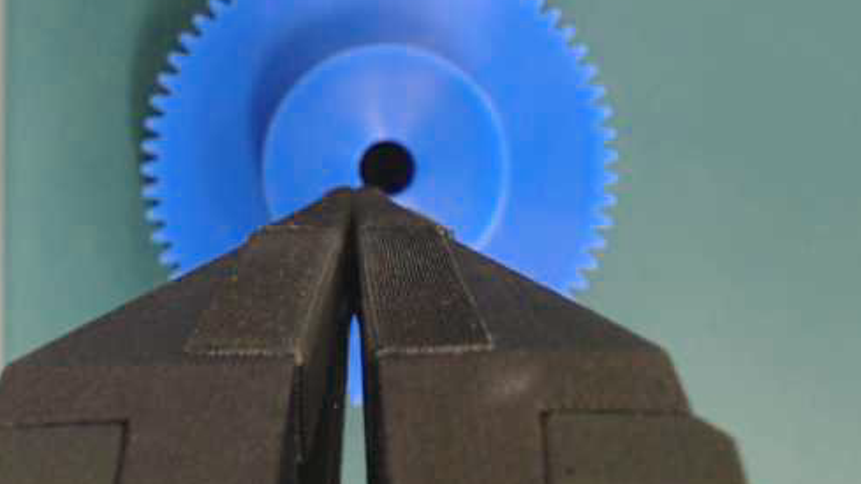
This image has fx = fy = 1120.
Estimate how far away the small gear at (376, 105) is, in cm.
24.7
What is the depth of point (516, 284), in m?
0.117
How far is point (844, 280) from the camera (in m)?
0.271
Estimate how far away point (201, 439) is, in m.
0.089
